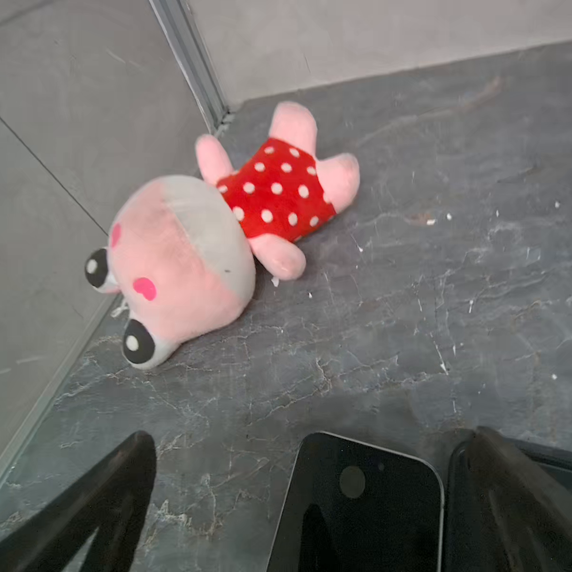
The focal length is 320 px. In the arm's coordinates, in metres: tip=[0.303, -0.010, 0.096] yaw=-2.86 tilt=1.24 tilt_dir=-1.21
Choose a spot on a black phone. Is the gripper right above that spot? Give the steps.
Black phone: at (361, 515)
Spot straight below the gripper: (350, 508)
Gap right in the picture ≈ 0.004 m
Gap up in the picture ≈ -0.003 m
Picture right, in the arm's axes = (cos(yaw), sin(yaw)) = (cos(-2.86), sin(-2.86)) = (-0.961, -0.278)
Picture up, in the arm's axes = (-sin(yaw), cos(yaw)) = (0.278, -0.961)
Move = gap right · picture right + gap up · picture up = 0.004 · (-0.961, -0.278) + (-0.003) · (0.278, -0.961) = (-0.005, 0.002) m
Target = tip + move = (0.303, -0.010) + (-0.005, 0.002) = (0.298, -0.008) m
Length of the move = √((-0.005)² + 0.002²) = 0.005 m
Lined up (within 0.02 m)? 0.005 < 0.02, so yes
